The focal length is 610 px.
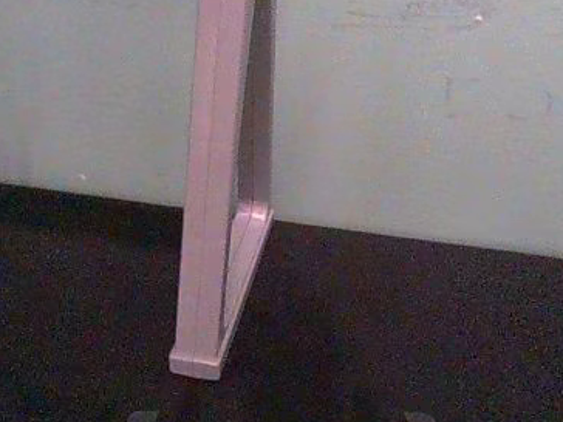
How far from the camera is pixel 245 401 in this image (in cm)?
28.6

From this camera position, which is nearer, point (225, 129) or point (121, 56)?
point (225, 129)

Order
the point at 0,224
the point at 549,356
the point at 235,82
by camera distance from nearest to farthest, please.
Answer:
1. the point at 235,82
2. the point at 549,356
3. the point at 0,224

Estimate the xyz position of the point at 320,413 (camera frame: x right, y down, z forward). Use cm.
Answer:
(1.8, 9.5, 28.3)

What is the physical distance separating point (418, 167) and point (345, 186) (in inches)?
2.02

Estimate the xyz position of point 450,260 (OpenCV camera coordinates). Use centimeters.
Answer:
(11.4, 3.4, 41.7)

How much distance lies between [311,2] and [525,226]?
212mm

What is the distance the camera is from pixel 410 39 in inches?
15.31

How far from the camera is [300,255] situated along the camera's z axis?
40.7 cm

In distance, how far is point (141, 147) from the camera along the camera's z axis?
0.45m

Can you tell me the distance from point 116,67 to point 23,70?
0.07m

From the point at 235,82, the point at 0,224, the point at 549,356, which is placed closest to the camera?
the point at 235,82

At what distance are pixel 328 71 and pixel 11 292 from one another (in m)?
0.24

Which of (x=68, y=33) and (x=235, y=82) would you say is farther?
(x=68, y=33)

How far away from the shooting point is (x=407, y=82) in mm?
400

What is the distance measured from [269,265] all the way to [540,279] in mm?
179

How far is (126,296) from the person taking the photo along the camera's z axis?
0.35 metres

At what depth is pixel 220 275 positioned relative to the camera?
28.3 centimetres

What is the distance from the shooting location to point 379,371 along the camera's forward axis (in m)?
0.31

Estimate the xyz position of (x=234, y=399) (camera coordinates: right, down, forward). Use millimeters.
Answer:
(-23, 90, 286)

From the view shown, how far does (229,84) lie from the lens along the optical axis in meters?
0.26

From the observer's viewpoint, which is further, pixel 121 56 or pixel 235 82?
pixel 121 56

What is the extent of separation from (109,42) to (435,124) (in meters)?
0.23
